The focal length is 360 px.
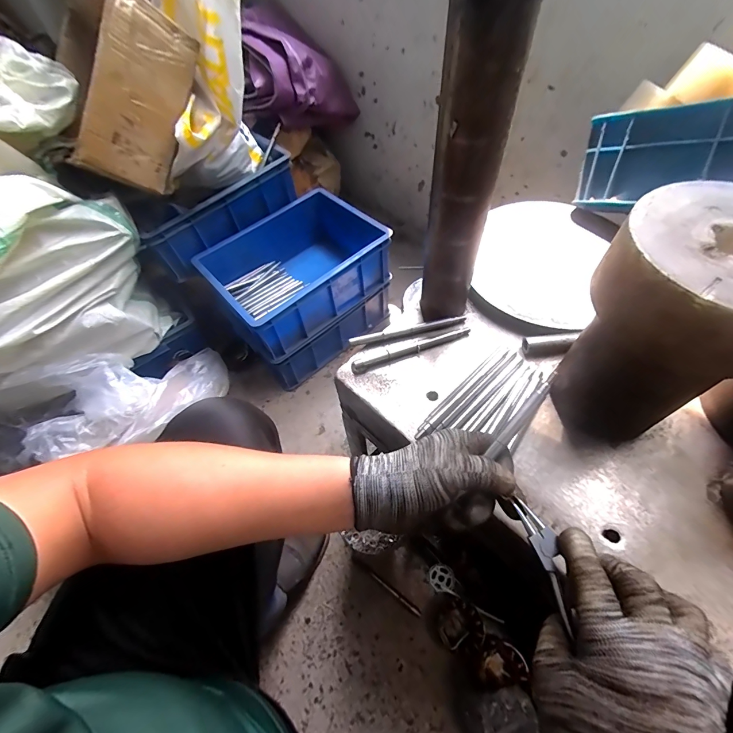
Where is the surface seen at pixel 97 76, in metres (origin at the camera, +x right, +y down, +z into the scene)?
(-0.432, -0.465, 0.586)

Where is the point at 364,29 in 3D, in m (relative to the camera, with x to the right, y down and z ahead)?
(-0.005, -0.853, 0.923)

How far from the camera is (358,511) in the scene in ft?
1.006

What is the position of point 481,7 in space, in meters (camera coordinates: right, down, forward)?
(0.077, -0.241, 0.245)

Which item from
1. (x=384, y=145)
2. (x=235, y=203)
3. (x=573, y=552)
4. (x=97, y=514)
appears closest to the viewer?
(x=573, y=552)

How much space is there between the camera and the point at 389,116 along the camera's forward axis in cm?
107.4

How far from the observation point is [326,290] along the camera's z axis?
32.47 inches

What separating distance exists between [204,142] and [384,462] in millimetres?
722

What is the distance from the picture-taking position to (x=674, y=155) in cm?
46.9

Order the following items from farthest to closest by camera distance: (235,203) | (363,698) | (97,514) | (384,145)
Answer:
1. (384,145)
2. (235,203)
3. (363,698)
4. (97,514)

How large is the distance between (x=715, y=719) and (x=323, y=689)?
637mm

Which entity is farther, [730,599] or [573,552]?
[730,599]

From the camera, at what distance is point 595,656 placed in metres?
0.220

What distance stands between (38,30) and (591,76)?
178.1 centimetres

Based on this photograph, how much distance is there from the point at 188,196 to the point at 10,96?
0.315 m

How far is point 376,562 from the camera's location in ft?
2.448

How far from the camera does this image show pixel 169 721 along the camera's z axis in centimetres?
28.2

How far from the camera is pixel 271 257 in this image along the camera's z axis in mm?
976

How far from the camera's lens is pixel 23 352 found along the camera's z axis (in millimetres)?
696

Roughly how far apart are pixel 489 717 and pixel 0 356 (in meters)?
1.021

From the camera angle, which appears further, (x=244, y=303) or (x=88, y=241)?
(x=244, y=303)

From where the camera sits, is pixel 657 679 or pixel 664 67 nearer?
pixel 657 679

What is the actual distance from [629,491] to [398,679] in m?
0.549
